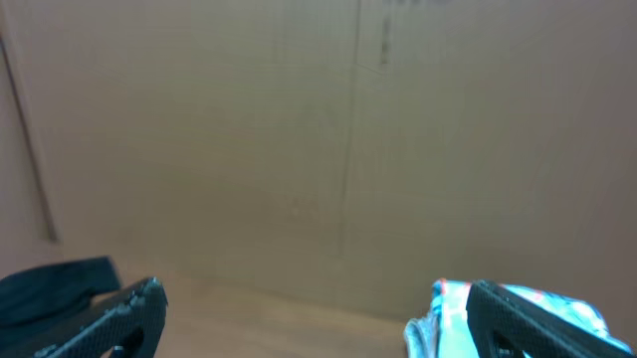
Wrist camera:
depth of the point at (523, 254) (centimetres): 57.1
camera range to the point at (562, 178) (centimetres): 52.3
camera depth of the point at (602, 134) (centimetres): 49.2
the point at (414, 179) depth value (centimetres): 59.0
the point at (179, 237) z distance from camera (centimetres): 78.7
